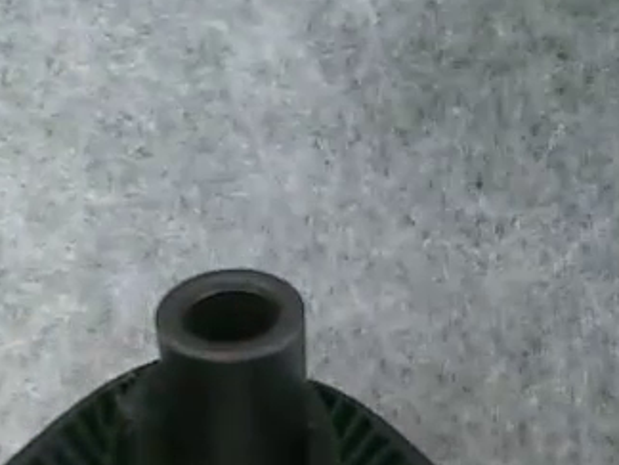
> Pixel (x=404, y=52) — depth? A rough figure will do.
around 9 inches
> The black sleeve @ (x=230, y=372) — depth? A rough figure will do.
around 4 inches
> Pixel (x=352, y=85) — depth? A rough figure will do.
around 9 inches
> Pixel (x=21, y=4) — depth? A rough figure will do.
around 9 inches
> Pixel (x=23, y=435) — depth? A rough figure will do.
around 9 inches
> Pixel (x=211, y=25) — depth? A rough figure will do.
around 9 inches
